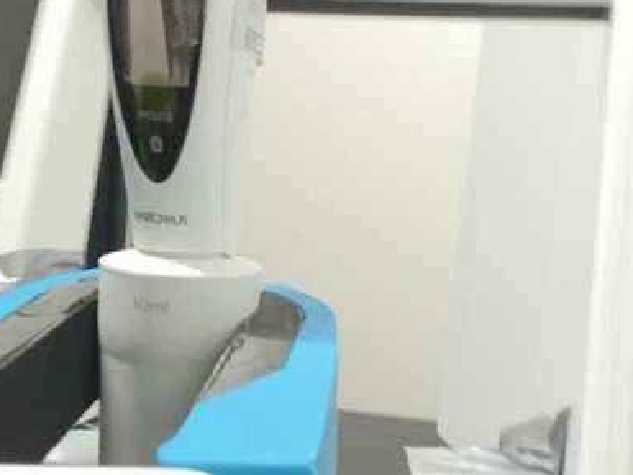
Query: what is distance of point (468, 395) to the camera
Result: about 528 mm
Query: what is distance of point (450, 67) to the camera
Result: about 1130 mm
Query: what is distance of point (76, 164) to the camera
Result: about 372 mm
Query: what is distance of point (527, 470) to the camera
Result: about 334 mm
